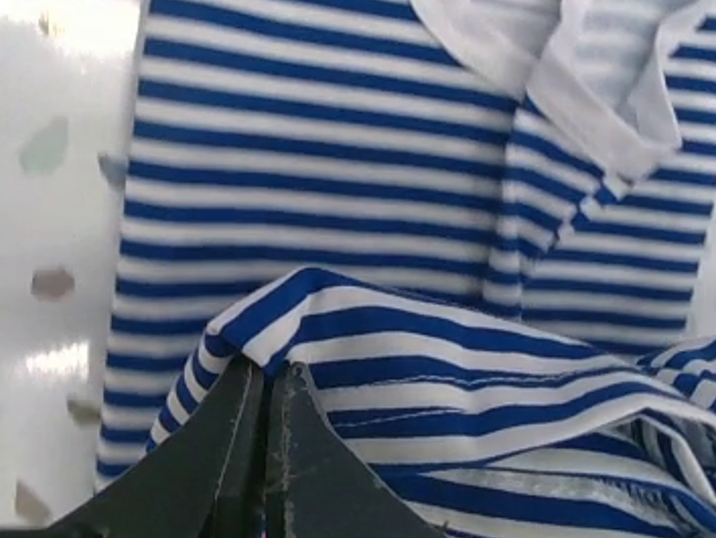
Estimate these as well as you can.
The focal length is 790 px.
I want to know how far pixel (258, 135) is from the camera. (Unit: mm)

Close to 201 mm.

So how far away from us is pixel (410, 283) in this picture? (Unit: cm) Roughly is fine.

23 cm or so.

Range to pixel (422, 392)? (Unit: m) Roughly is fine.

It's roughly 0.16 m from the lens.

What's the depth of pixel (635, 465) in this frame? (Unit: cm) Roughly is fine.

Depth: 18 cm.

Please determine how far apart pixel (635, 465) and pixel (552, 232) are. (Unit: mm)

approx 84 mm

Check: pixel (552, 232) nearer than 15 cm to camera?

no

